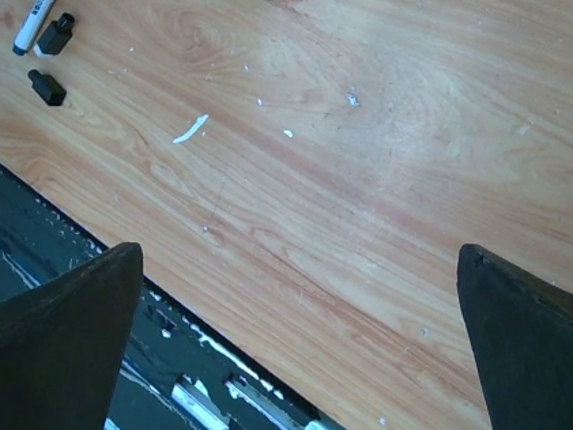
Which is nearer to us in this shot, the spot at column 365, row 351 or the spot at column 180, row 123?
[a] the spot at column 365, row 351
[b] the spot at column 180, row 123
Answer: a
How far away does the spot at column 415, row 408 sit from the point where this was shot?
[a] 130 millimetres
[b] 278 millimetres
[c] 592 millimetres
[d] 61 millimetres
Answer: b
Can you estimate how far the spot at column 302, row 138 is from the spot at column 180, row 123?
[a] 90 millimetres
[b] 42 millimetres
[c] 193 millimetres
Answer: a
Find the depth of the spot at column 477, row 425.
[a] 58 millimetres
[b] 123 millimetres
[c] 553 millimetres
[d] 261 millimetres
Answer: d
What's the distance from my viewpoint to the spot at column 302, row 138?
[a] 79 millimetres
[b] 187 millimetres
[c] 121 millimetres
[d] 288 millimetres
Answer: d
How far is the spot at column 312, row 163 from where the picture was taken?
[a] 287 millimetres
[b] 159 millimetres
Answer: a
